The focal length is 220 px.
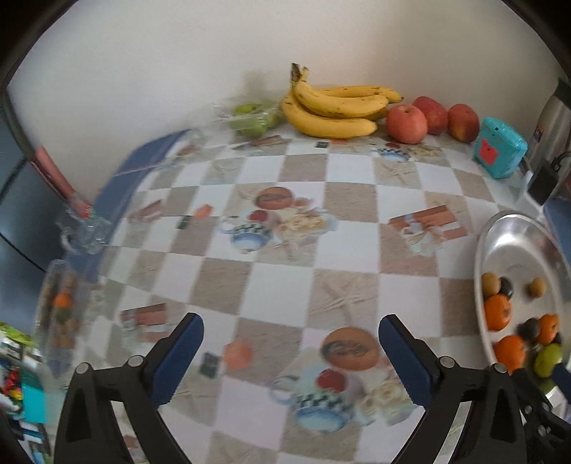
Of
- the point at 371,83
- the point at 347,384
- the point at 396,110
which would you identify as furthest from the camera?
the point at 371,83

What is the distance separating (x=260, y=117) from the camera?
0.33 metres

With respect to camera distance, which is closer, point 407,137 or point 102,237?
point 407,137

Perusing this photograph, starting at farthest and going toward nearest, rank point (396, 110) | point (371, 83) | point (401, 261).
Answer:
point (371, 83), point (396, 110), point (401, 261)

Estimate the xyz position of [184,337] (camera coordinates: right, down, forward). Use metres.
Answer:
(-0.046, 0.038, 0.083)

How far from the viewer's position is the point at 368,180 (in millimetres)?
266

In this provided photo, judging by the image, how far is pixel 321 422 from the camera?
144 millimetres

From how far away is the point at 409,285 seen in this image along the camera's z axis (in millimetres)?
191

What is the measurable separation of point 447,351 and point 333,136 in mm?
337

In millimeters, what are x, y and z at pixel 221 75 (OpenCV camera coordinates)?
(-158, -407, 367)

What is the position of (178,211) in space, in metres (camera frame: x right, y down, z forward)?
(-0.173, -0.062, 0.309)

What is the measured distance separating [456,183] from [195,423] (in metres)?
0.44

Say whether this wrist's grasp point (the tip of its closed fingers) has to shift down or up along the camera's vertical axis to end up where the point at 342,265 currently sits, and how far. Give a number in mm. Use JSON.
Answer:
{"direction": "up", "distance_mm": 20}

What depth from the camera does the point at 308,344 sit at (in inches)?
7.24

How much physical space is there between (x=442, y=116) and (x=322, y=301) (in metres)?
0.39

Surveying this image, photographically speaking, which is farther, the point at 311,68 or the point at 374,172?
the point at 311,68

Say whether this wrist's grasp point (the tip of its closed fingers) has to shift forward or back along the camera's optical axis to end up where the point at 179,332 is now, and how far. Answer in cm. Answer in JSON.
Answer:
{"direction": "back", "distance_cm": 4.7}

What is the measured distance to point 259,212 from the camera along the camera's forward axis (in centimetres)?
27.2

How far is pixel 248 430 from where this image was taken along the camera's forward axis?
0.486ft

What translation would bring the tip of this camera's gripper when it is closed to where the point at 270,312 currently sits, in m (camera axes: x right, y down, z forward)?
(-0.018, 0.025, 0.076)

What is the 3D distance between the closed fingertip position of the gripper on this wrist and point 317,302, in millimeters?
79

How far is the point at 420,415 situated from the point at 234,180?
376 mm

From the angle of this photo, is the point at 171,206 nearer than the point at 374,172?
No

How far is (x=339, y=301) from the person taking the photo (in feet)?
0.66

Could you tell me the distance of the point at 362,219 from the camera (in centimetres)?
24.0

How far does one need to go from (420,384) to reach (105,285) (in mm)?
413

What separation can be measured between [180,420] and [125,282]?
21.4 cm
